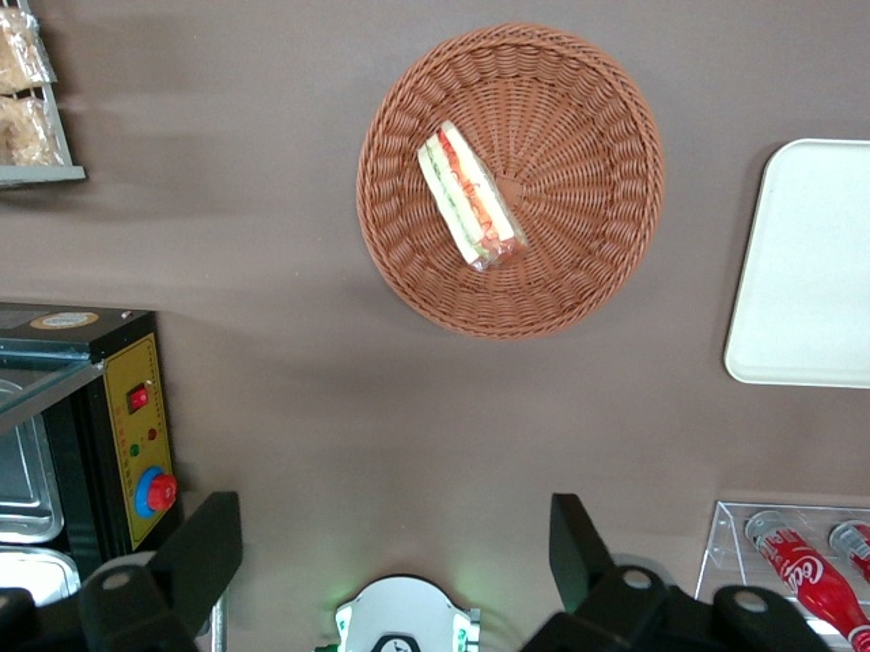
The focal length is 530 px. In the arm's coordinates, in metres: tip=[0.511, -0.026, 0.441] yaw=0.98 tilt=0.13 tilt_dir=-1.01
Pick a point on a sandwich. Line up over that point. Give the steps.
Sandwich: pixel (469, 196)
Going straight down, the gripper lands at: (444, 271)
Error right in the image ≈ 0.026 m
Error up in the image ≈ 0.082 m
Image right, in the arm's axes = (cos(yaw), sin(yaw)) = (cos(0.98), sin(0.98)) = (0.557, 0.830)
Image up, in the arm's axes = (-sin(yaw), cos(yaw)) = (-0.830, 0.557)
Move = error right × image right + error up × image up = 0.026 × (0.557, 0.830) + 0.082 × (-0.830, 0.557) = (-0.054, 0.067) m
New position = tip + move = (0.511, -0.026) + (-0.054, 0.067) = (0.457, 0.041) m
Length of the move = √((-0.054)² + 0.067²) = 0.086 m
Lined up before moving (within 0.02 m)? 0.086 ≥ 0.02, so no
